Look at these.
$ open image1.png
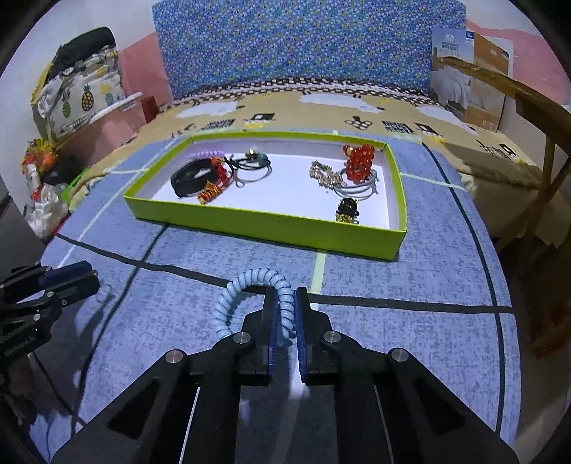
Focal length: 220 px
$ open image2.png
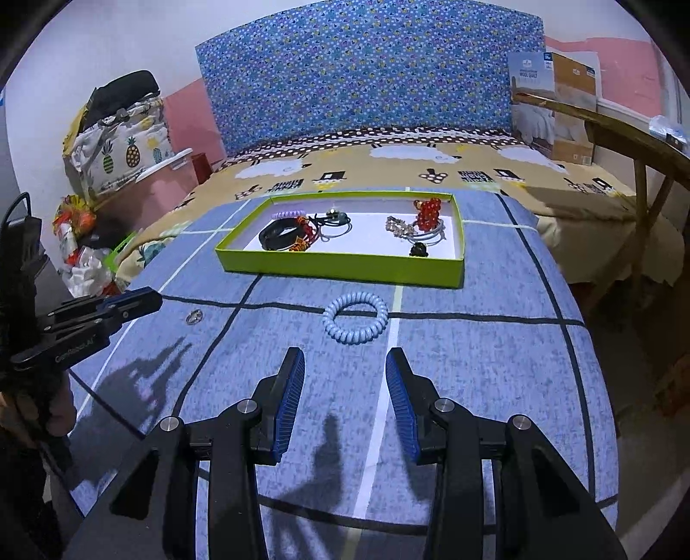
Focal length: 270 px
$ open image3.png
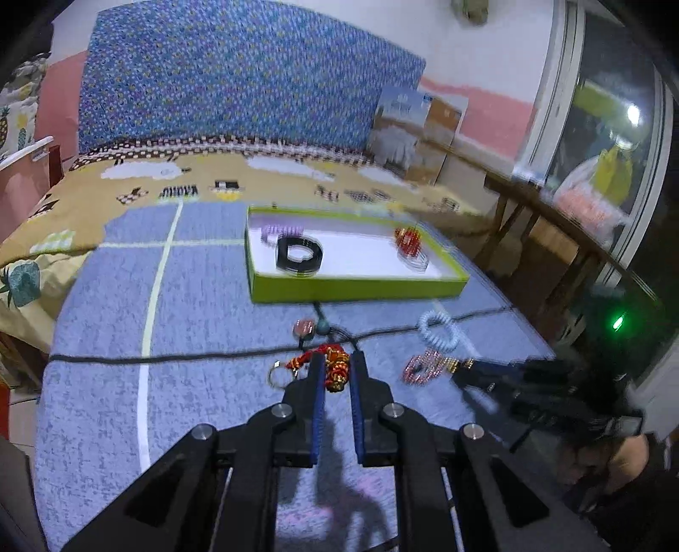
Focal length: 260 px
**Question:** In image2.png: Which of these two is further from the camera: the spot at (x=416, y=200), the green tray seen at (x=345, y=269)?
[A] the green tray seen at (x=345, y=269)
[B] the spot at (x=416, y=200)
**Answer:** B

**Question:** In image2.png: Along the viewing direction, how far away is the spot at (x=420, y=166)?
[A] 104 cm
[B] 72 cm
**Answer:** B

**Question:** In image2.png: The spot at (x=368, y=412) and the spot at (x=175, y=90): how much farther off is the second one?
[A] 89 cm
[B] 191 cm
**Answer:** A

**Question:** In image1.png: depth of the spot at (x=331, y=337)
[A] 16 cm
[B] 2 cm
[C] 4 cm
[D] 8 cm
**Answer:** D

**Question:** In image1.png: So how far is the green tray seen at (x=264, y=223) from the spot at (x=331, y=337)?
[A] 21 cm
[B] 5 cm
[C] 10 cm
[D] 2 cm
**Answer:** C

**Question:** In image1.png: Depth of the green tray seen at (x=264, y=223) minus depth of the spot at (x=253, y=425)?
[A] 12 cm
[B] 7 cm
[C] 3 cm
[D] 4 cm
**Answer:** B

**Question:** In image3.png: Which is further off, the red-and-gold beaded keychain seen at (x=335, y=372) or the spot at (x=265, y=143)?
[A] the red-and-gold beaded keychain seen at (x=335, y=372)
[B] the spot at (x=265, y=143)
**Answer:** B

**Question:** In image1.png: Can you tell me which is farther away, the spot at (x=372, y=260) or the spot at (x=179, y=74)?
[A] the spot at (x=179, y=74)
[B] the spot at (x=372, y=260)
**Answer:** A

